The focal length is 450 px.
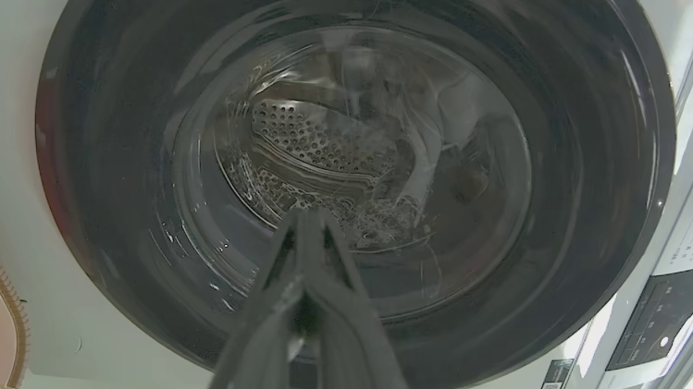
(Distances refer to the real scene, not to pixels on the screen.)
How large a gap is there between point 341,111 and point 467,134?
0.104 meters

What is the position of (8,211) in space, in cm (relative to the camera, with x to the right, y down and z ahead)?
(-33.0, 1.6, 40.3)

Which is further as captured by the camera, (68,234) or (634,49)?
(68,234)

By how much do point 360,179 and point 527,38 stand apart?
0.184 meters

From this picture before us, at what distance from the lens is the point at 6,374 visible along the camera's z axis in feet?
1.326

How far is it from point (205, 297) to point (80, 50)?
26.3 cm

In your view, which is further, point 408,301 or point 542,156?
point 408,301

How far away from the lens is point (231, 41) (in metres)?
0.319

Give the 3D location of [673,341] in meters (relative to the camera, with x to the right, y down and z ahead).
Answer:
(0.379, 0.171, 0.541)

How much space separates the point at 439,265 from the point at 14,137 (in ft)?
1.325

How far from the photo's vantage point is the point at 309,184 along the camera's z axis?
42.8cm

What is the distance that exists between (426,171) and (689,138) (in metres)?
0.202

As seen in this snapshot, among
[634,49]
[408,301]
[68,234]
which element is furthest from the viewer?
[408,301]

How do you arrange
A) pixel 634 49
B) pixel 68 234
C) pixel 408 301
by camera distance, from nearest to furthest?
pixel 634 49
pixel 68 234
pixel 408 301

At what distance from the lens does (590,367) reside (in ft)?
1.770

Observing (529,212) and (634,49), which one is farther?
(529,212)

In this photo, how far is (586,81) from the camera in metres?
0.303

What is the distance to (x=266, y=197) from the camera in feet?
1.431

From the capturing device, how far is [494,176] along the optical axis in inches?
14.97

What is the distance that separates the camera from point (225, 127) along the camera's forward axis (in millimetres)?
380

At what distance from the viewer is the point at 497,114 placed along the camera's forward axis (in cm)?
34.5

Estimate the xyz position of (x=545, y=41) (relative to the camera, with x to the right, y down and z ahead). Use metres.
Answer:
(0.125, -0.097, 0.295)

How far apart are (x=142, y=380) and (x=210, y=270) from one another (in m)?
0.251
